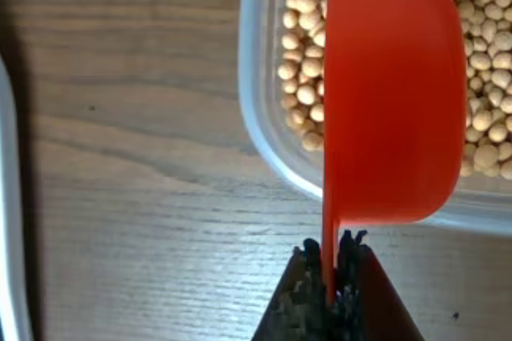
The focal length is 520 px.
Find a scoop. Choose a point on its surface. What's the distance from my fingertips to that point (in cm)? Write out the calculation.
Where the fingertips would meet: at (316, 292), depth ~ 9.5 cm
Scoop: at (394, 35), depth ~ 9.4 cm
Forward = object depth - fingertip depth = 9.4 - 9.5 = -0.1 cm
Right of the fingertips ~ 1.4 cm
Down from the fingertips ~ -4.8 cm
Straight-line distance = sqrt(forward**2 + right**2 + down**2) = sqrt((-0.1)**2 + 1.4**2 + (-4.8)**2) = 5.0 cm
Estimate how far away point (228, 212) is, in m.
0.25
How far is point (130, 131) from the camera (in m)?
0.25
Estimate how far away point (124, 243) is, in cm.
26.3
